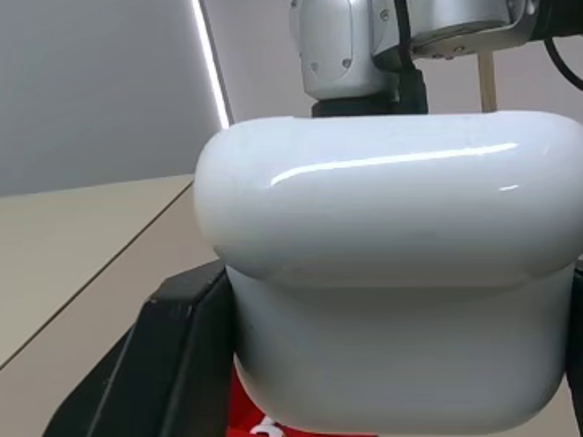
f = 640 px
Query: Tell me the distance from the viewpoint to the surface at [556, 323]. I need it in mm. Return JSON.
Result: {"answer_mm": 86}
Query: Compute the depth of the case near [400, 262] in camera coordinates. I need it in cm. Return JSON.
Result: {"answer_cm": 7.6}
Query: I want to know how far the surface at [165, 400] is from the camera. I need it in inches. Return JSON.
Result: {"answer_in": 2.6}
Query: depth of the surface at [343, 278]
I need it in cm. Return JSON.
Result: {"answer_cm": 8.0}
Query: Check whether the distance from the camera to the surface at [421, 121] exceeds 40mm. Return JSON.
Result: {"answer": true}
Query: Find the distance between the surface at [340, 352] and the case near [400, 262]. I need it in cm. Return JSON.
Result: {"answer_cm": 2.1}
